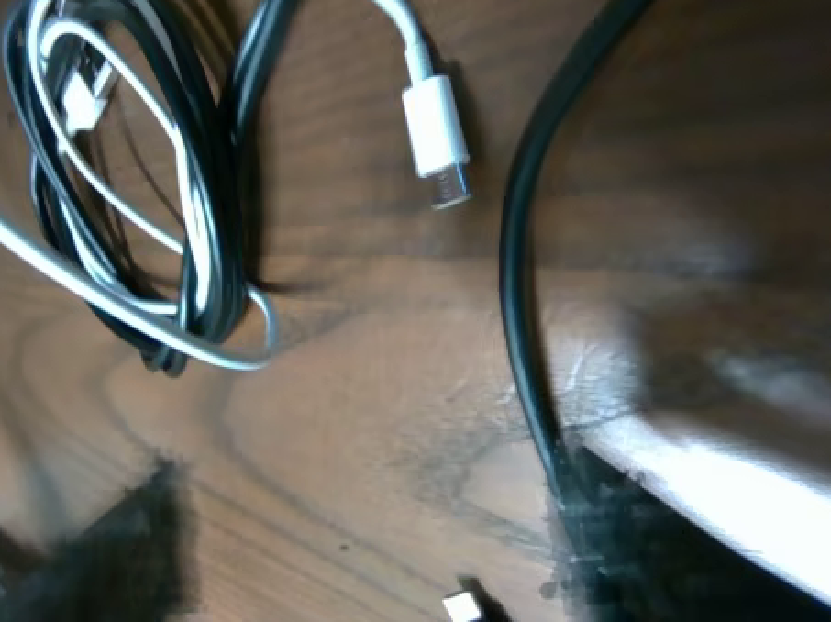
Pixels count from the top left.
> Is the plug near (430, 107) still farther away than 2 cm along the line the tool tip is pointing? (yes/no)
Yes
> do i go right to grab the plug near (430, 107)? (yes/no)
Yes
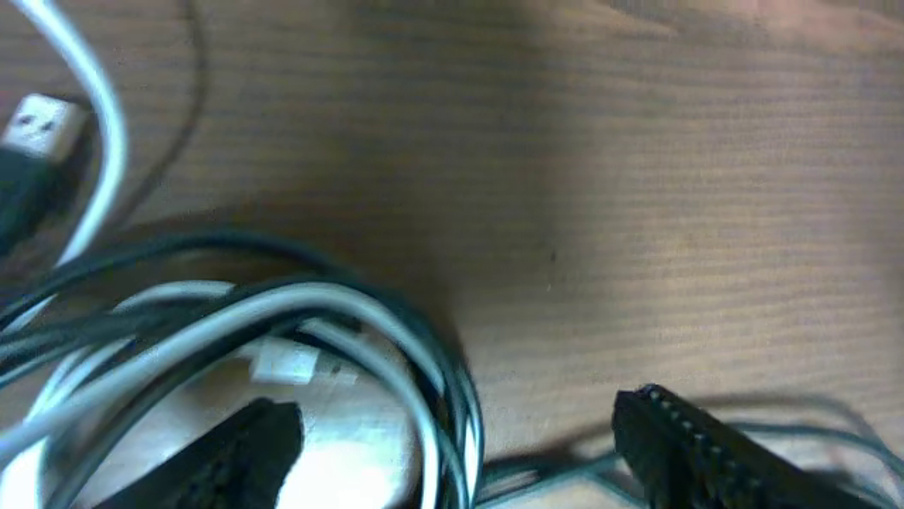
> Is the white plug near (48, 120) still farther away than 5 cm along the line the tool tip is pointing? (yes/no)
No
> do i go right to grab the white plug near (48, 120)? (yes/no)
No
